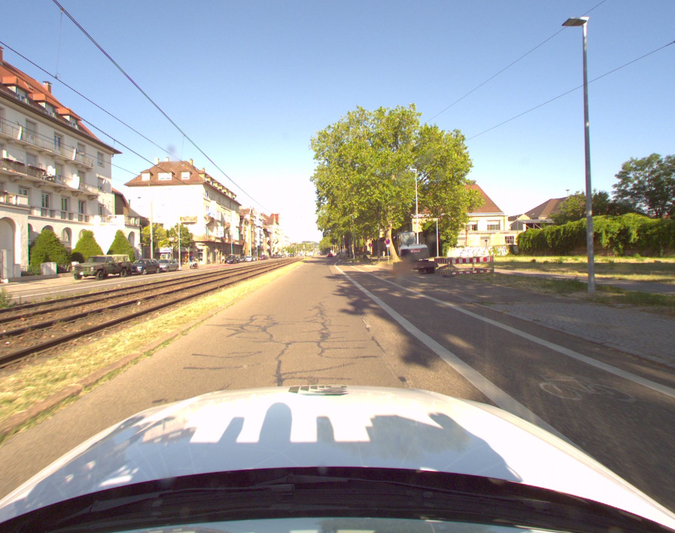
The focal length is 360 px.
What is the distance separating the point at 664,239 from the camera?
127 feet

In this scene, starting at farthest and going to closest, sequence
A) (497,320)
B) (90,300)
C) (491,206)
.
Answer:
(491,206), (90,300), (497,320)

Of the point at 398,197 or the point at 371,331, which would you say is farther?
the point at 398,197

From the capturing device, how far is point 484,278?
1810cm

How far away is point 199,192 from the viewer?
66005 millimetres

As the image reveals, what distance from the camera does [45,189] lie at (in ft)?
113

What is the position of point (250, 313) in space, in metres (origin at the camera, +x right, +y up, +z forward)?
(-2.25, -1.17, 9.03)

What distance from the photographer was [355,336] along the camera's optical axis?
265 inches

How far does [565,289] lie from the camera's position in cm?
1274

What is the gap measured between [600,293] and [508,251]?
159 feet

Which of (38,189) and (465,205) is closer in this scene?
(38,189)

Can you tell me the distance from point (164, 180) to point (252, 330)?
68.6 metres

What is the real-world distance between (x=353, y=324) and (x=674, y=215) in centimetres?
5599

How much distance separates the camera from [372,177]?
33.1m

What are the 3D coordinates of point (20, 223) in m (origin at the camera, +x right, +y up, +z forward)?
(-25.63, 3.39, 26.85)

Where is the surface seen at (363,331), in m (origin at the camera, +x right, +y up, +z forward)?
(0.48, -1.25, 7.06)

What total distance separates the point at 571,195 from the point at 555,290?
5331 centimetres

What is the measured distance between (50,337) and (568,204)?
63662mm

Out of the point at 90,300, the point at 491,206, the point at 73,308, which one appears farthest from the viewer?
the point at 491,206

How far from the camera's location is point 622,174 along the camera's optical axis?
4959 centimetres

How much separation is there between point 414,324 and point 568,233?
48026 mm

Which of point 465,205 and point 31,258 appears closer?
point 31,258

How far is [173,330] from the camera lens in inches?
265
